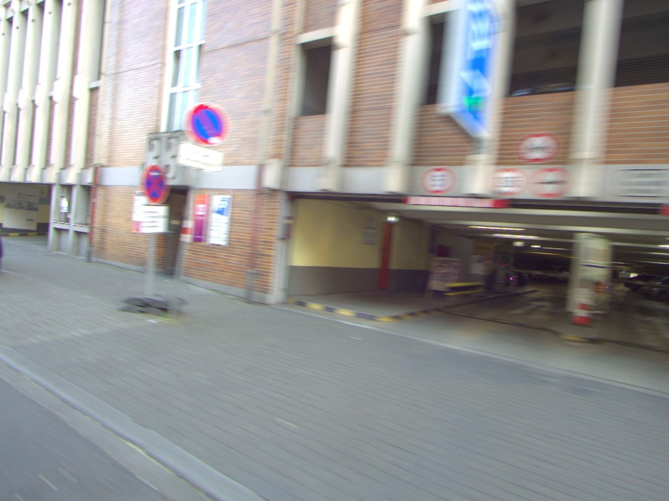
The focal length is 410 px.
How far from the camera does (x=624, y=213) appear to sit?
505 cm

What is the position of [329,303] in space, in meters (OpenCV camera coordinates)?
(-0.10, 1.05, 8.41)

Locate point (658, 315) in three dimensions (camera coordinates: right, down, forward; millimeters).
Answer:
(11685, 2258, 14089)

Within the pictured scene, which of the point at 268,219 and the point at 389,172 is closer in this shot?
the point at 389,172

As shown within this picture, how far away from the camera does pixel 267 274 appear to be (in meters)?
8.09

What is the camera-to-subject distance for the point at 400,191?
20.9ft

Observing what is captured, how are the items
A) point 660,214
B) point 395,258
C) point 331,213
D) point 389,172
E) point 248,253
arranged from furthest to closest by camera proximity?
point 395,258
point 331,213
point 248,253
point 389,172
point 660,214

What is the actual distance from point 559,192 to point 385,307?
14.0 ft

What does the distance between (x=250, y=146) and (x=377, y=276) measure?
522 cm

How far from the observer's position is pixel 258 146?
27.6 ft

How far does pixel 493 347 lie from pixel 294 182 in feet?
14.8

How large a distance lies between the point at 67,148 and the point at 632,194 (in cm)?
1497

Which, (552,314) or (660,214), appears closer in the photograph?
(660,214)

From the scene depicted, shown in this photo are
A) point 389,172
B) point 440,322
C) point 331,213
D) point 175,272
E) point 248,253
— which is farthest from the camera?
point 175,272

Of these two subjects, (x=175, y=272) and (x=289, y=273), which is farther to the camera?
(x=175, y=272)

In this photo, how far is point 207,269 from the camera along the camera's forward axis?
909 cm

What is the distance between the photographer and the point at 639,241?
10.2 m

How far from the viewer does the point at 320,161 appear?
7.70m

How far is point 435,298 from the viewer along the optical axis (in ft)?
38.1

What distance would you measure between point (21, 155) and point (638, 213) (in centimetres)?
1828

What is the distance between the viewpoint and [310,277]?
30.6 feet

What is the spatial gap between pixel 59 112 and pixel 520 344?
570 inches

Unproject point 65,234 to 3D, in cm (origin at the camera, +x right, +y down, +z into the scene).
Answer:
(-833, -49, 1343)
